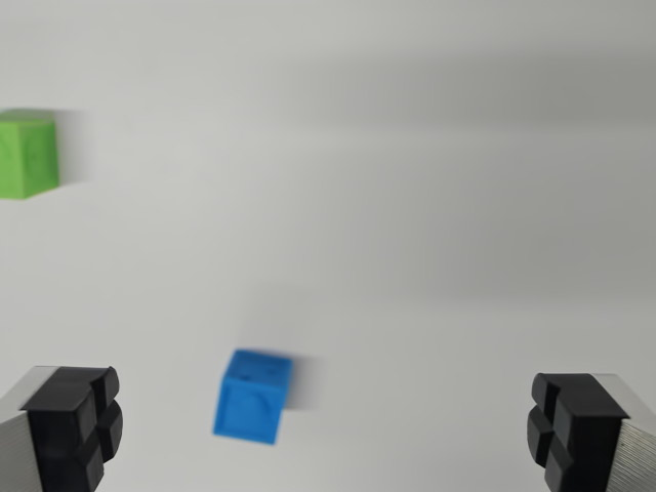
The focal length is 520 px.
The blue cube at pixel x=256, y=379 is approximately 53 mm in width.
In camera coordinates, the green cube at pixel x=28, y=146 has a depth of 385 mm.
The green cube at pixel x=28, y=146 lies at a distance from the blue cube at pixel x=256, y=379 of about 250 mm.
